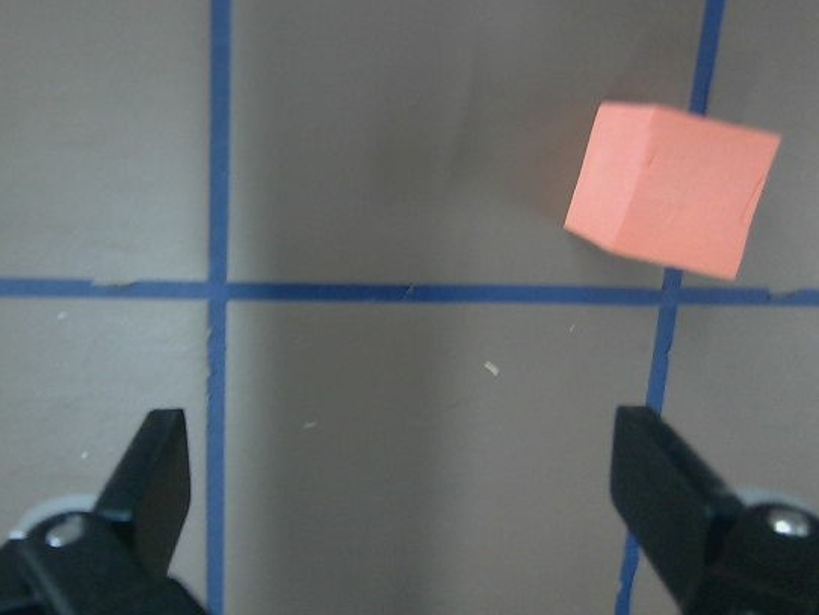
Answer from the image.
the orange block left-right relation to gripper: right
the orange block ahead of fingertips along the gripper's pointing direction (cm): 16
